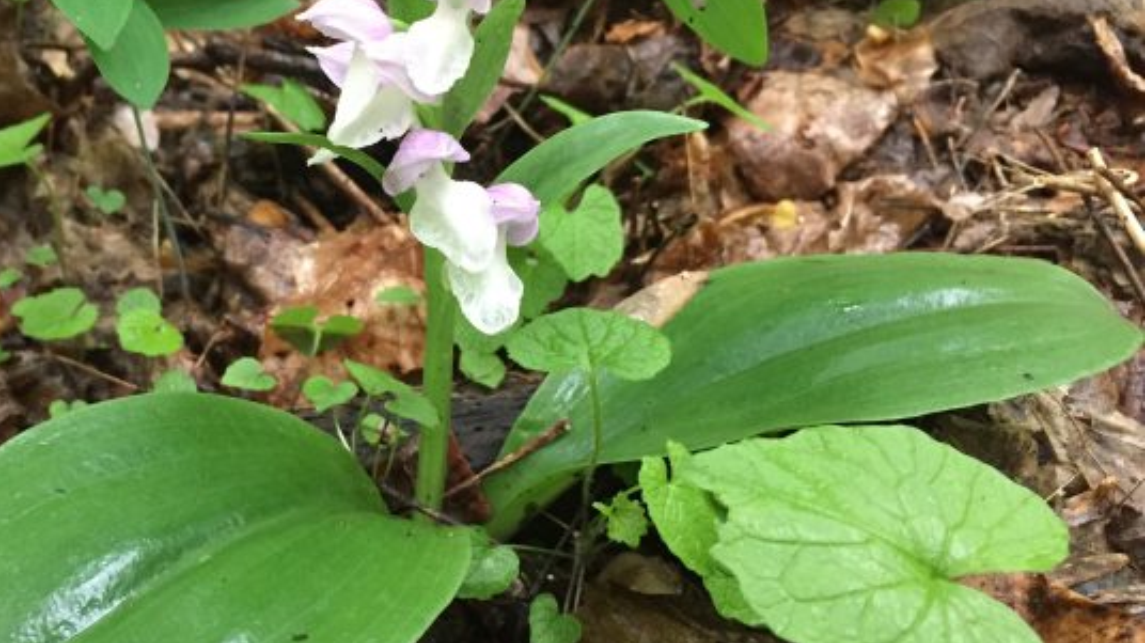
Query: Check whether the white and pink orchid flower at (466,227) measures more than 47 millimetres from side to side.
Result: no
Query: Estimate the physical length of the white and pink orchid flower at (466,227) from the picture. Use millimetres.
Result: about 38 millimetres
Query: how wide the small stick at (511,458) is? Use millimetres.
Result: about 2 millimetres
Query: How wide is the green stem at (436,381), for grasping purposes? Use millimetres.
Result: about 6 millimetres
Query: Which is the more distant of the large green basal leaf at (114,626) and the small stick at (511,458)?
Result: the small stick
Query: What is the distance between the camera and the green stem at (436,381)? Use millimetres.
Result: about 281 millimetres
